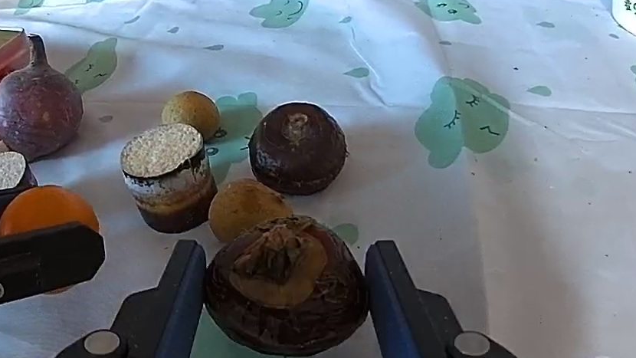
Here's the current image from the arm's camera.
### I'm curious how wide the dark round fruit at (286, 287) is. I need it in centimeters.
3.8

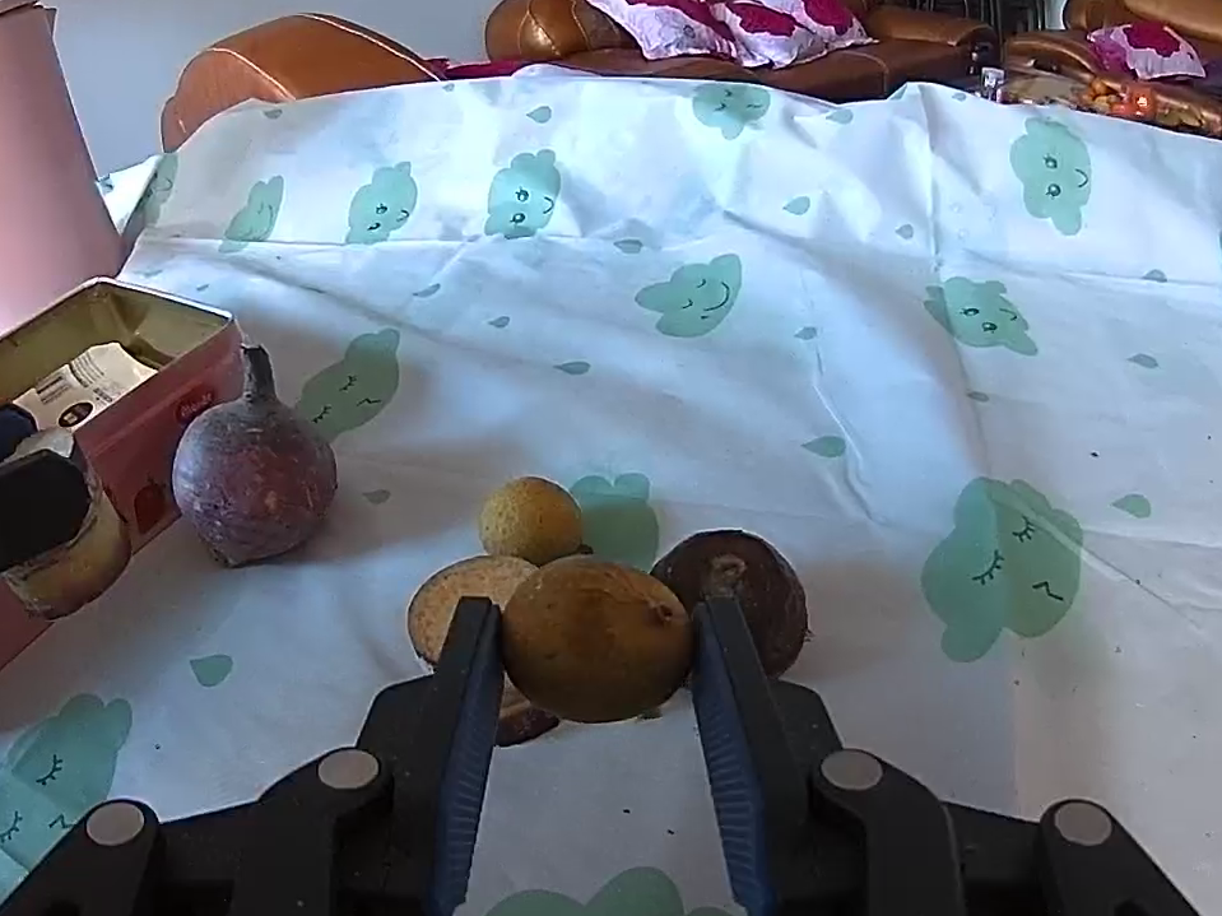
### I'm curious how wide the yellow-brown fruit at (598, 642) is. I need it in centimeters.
2.8

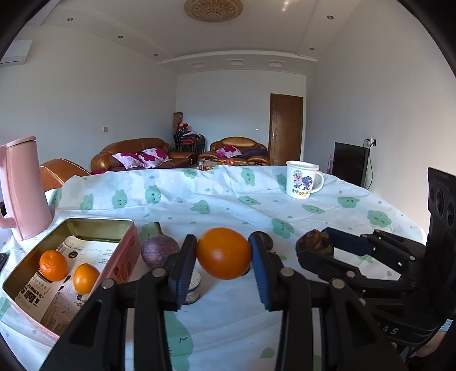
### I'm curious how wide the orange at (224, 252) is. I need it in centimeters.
3.6

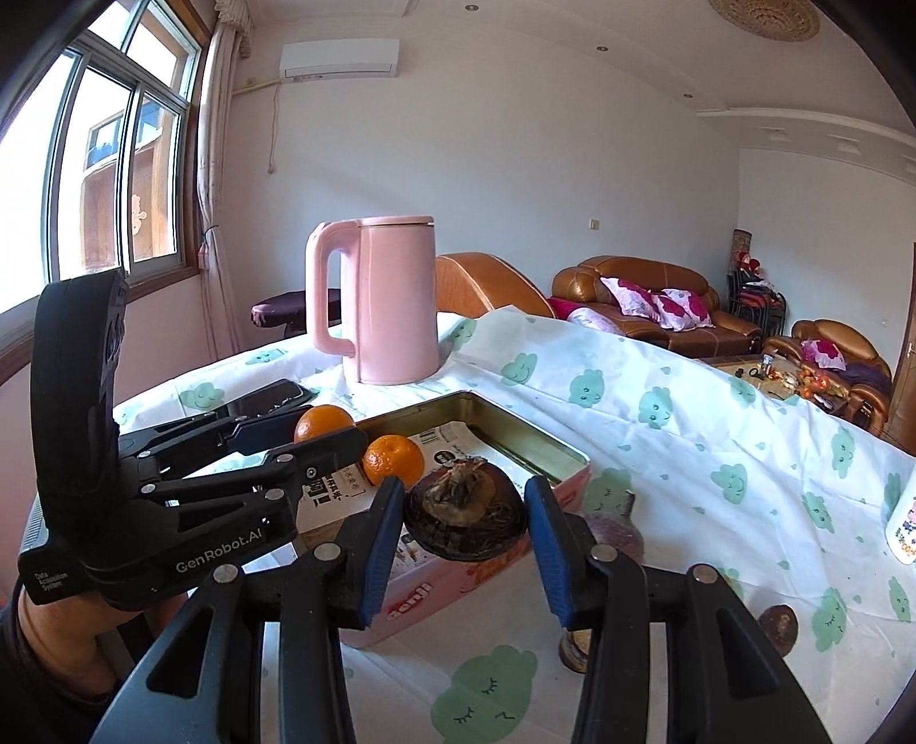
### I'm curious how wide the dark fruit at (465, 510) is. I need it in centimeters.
3.7

